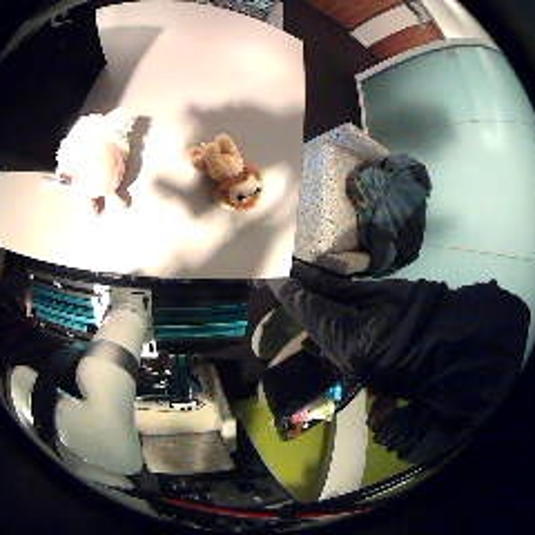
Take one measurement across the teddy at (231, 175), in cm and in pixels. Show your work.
True span ≈ 13.0 cm
Endpoints: (208, 143), (252, 205)
Span in pixels = √((252 - 208)² + (205 - 143)²) = 76 px
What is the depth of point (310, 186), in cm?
97.6
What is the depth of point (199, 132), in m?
0.293
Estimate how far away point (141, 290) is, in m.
0.300
